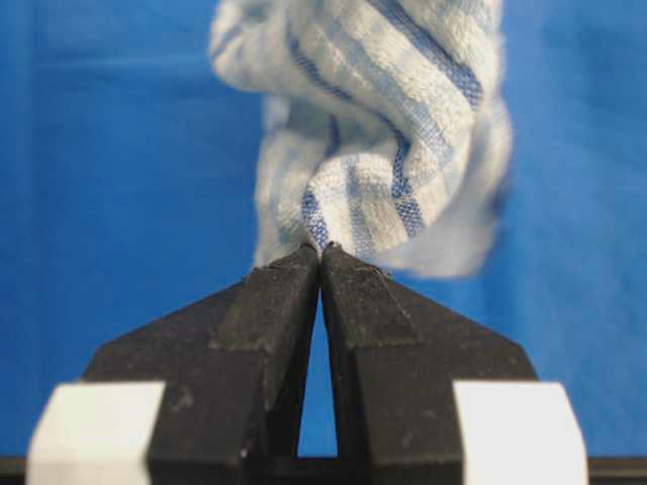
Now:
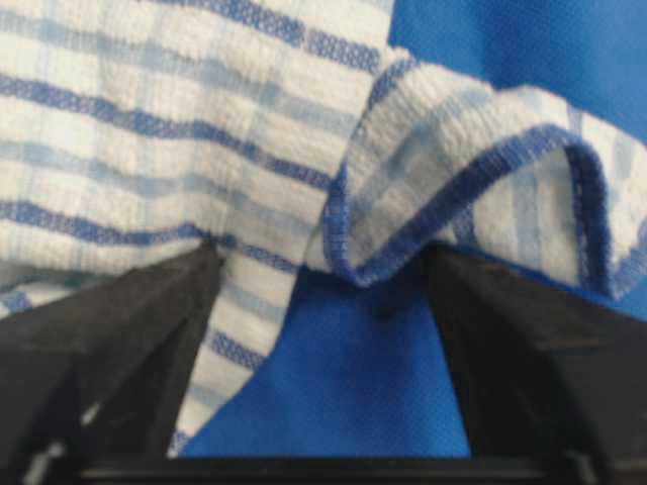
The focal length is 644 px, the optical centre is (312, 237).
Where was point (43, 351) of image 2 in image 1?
on the gripper
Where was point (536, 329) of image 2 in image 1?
on the gripper
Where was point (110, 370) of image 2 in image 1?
on the gripper
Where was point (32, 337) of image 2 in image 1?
on the gripper
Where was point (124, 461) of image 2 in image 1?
on the gripper
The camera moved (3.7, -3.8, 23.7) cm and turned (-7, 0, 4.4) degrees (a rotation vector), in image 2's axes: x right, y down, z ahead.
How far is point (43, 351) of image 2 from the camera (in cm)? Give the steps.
Same point in image 1: it moves with the camera, so can't triangulate
Depth by eye ≈ 9.4 cm
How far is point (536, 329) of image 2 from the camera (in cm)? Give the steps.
Same point in image 1: it moves with the camera, so can't triangulate
Depth by eye ≈ 10.0 cm
